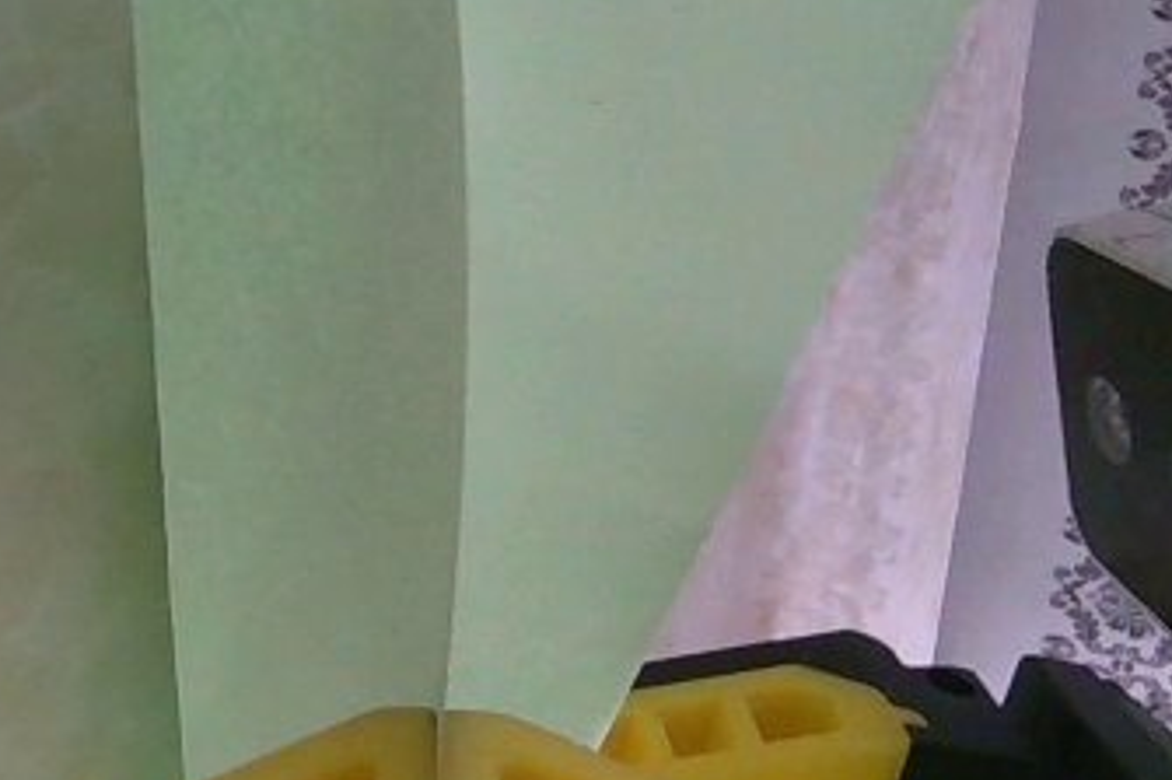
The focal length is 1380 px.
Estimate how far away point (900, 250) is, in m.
0.416
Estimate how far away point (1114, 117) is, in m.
0.595
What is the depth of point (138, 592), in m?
0.144
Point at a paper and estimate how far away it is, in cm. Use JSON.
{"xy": [484, 302], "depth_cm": 12.1}
